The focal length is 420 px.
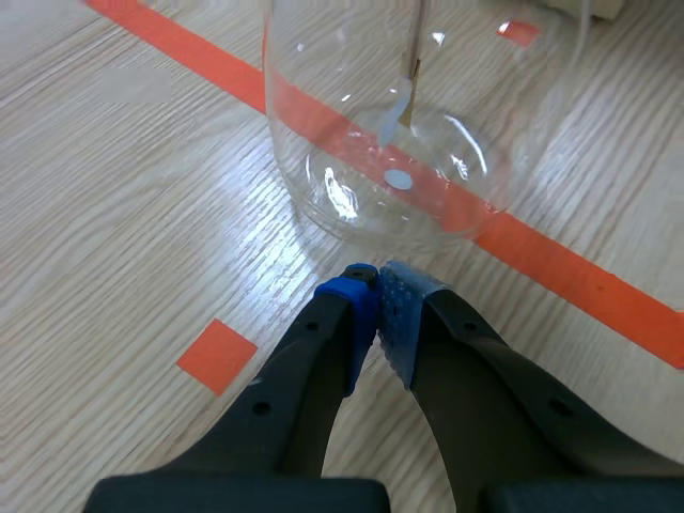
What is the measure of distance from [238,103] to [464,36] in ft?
0.39

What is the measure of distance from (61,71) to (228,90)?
0.289ft

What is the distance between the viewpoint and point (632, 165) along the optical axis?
0.574ft

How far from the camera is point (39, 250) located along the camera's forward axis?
0.16m

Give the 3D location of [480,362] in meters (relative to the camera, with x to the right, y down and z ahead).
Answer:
(0.025, 0.018, 0.079)

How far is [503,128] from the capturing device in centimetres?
18.5

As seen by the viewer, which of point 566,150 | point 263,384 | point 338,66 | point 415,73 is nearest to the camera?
point 263,384

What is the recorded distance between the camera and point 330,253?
16.0 cm

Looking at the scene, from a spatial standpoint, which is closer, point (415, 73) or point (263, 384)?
point (263, 384)

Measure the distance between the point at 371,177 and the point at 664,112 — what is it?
138 mm

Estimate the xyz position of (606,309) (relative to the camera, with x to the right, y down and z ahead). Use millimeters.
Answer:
(92, 15, 147)

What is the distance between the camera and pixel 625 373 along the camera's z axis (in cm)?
13.7

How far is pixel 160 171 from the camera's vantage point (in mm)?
179

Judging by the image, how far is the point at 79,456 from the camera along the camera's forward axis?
0.13 m

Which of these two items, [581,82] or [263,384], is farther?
[581,82]

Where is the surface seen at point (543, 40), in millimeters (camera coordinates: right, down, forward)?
(100, -115, 211)

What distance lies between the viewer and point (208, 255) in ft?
0.53

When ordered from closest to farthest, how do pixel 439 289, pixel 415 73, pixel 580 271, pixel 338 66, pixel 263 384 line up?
pixel 263 384 → pixel 439 289 → pixel 415 73 → pixel 580 271 → pixel 338 66

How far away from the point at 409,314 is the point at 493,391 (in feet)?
0.11

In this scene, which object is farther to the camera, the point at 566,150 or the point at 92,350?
the point at 566,150

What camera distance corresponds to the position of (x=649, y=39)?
0.21 metres

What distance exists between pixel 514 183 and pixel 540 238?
2.7 cm

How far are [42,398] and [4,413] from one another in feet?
0.04
